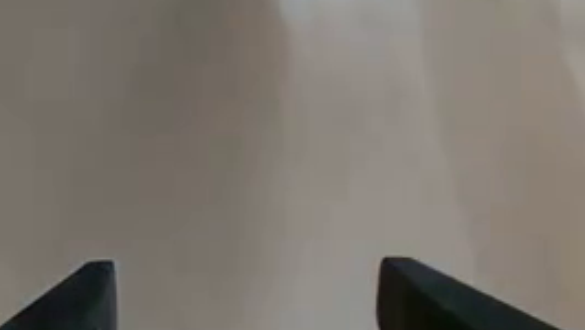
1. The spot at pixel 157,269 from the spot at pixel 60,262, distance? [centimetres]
The spot at pixel 60,262 lies at a distance from the spot at pixel 157,269 of about 3.1 centimetres.
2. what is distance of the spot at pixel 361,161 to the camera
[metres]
The spot at pixel 361,161 is at a depth of 0.244 metres.
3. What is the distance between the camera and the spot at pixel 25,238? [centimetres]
The spot at pixel 25,238 appears at a camera distance of 21.8 centimetres.
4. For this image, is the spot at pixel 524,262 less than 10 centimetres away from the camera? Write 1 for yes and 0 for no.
0
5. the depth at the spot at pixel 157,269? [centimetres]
From where the picture was taken, the spot at pixel 157,269 is about 21.6 centimetres away.
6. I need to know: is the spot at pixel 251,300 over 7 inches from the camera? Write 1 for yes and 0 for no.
1
